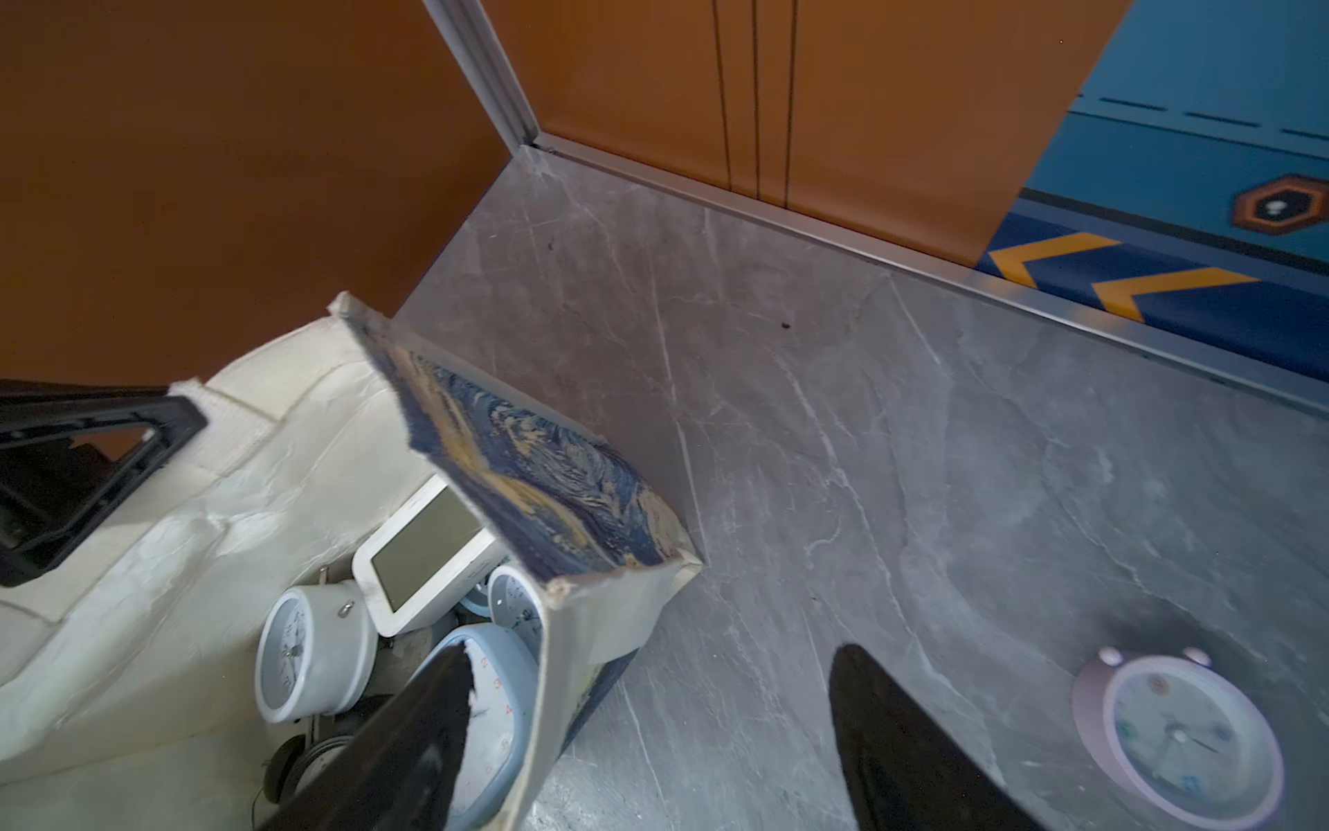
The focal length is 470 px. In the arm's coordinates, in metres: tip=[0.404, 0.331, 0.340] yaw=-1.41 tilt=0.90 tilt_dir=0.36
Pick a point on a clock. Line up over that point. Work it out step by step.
Clock: pixel (320, 638)
Going straight down, the gripper lands at: (746, 638)
Error right in the picture ≈ -0.274 m
Error up in the picture ≈ -0.001 m
Picture right, in the arm's axes = (cos(yaw), sin(yaw)) = (cos(-1.41), sin(-1.41)) = (0.160, -0.987)
Picture up, in the arm's axes = (-sin(yaw), cos(yaw)) = (0.987, 0.160)
Move = error right · picture right + error up · picture up = -0.274 · (0.160, -0.987) + (-0.001) · (0.987, 0.160) = (-0.045, 0.270) m
Goal = tip + move = (0.404, 0.331) + (-0.045, 0.270) = (0.359, 0.601) m
Distance to move = √((-0.045)² + 0.270²) = 0.274 m
Already lined up (within 0.02 m)? 0.274 ≥ 0.02, so no
